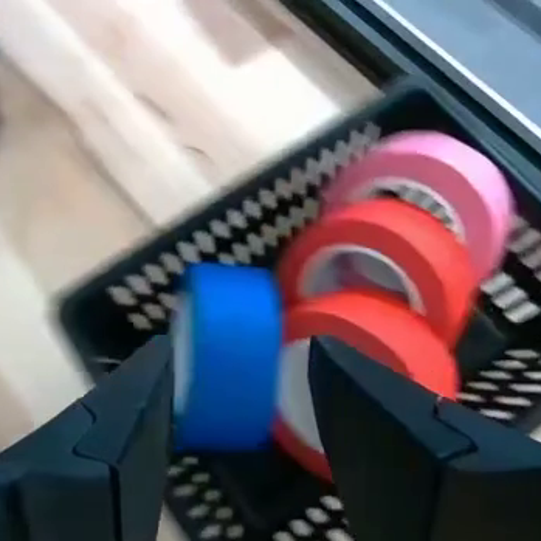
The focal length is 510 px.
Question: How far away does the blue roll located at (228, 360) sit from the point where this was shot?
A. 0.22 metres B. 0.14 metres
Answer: B

